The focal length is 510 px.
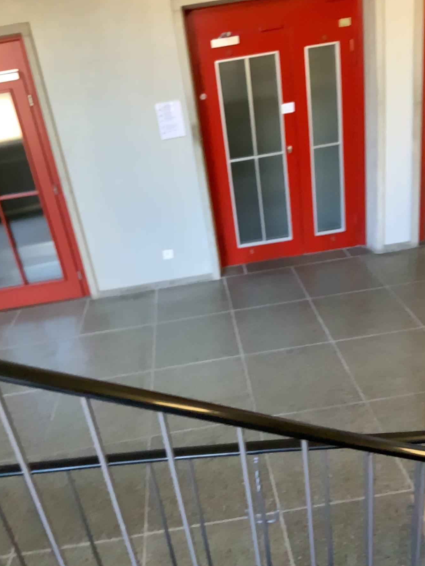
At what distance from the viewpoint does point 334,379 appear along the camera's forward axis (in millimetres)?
3433

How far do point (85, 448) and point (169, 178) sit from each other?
248cm

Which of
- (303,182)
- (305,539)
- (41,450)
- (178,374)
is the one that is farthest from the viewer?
(303,182)

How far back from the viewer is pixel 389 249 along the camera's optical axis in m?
4.99

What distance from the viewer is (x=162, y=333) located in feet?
13.9

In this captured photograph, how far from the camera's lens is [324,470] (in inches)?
107

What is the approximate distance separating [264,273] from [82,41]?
259cm

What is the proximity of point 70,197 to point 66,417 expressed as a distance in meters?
2.08

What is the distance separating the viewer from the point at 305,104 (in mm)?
4627

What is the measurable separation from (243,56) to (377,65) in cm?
114

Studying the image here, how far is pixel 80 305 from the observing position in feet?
16.2

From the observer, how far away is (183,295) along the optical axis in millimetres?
4819

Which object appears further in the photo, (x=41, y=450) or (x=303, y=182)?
(x=303, y=182)

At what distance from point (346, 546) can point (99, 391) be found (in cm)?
180

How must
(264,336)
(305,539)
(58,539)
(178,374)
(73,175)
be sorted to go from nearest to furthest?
(305,539), (58,539), (178,374), (264,336), (73,175)

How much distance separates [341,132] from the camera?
4.72 meters

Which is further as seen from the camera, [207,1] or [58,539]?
[207,1]

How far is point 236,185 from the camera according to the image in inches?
193

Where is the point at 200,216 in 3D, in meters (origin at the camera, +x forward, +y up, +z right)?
(4.83, 0.63, -0.12)

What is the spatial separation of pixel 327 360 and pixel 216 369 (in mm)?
778

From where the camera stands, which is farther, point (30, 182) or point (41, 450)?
point (30, 182)

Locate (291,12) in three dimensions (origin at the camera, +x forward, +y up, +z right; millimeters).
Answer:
(4303, 2292, 668)

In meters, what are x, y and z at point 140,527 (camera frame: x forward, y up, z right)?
(2.56, -1.20, -0.35)
